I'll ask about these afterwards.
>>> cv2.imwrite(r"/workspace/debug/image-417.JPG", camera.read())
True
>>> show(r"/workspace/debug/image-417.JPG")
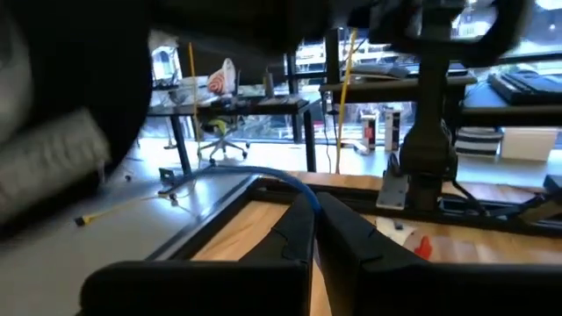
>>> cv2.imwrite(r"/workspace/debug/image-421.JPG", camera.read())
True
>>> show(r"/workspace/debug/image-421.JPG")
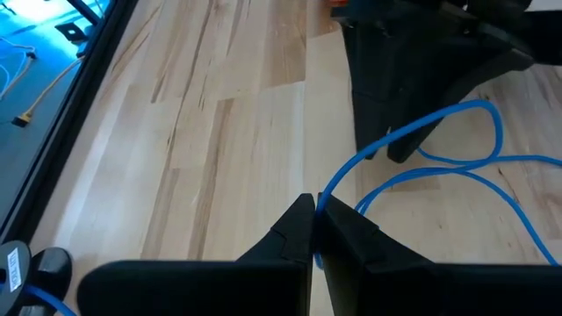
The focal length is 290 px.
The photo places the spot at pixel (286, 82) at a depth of 26 centimeters.
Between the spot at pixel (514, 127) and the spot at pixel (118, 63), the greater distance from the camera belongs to the spot at pixel (118, 63).
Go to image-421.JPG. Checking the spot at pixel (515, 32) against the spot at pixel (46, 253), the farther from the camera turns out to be the spot at pixel (46, 253).
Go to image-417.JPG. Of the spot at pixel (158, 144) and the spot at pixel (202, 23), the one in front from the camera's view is the spot at pixel (202, 23).
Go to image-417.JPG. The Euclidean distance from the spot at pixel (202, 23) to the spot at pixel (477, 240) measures 52 centimeters.
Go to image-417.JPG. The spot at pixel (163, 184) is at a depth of 295 centimeters.
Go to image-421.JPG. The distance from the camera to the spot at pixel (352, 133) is 21 centimeters.
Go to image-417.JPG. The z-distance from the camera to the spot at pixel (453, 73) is 78 centimeters.
